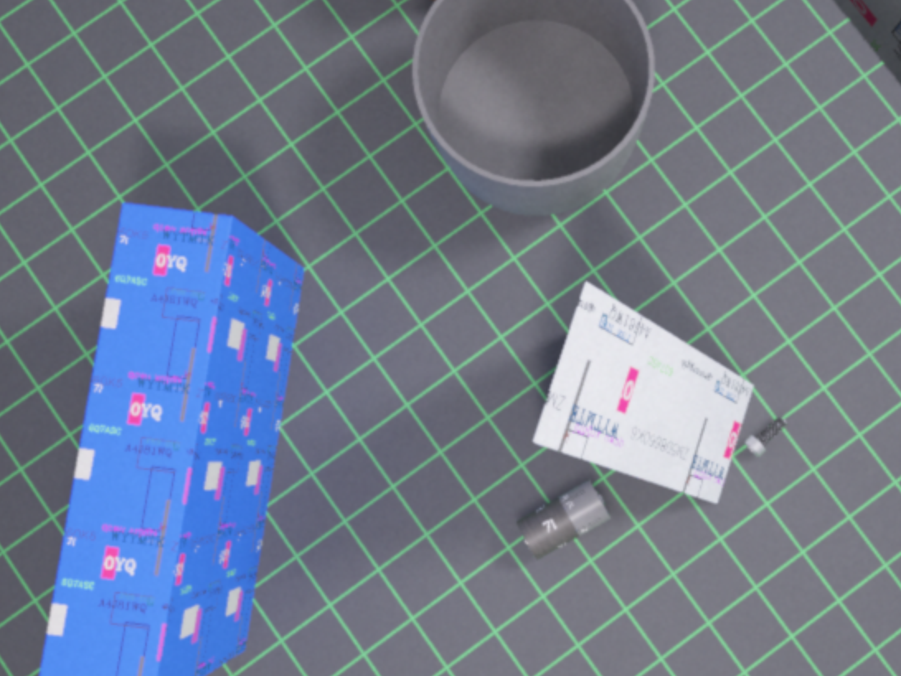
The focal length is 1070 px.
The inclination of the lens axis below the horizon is 82 deg.
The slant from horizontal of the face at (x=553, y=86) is 0 deg.
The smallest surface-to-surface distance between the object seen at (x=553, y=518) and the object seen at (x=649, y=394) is 1.1 cm.
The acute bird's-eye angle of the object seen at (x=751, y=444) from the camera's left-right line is 41 deg.
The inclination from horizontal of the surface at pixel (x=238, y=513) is 90 deg.
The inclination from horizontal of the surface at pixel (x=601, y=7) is 89 deg.
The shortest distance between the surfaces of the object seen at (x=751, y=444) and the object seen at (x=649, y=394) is 0.6 cm.
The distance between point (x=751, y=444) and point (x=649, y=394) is 11.9 cm.
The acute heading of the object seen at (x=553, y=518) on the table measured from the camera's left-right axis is 29 deg.
